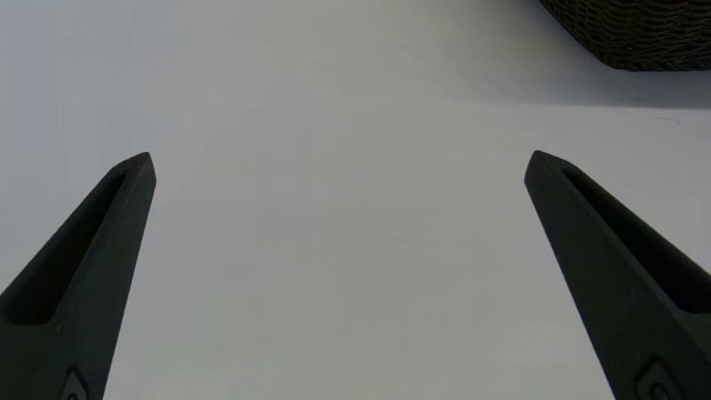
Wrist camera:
At what distance from the camera does the surface at (148, 89) appear (cm)? Round it. Spell it out.
=> thirty-one centimetres
Please identify which of the surface at (257, 386) and the surface at (610, 136) is nearest the camera.
=> the surface at (257, 386)
Tell me if the surface at (176, 390) is beyond 40 centimetres from the camera.
=> no
Not the pixel distance, the real one: how far is the surface at (148, 89) from the surface at (176, 390) (cm)? Round it. Spell it out.
=> twenty-one centimetres
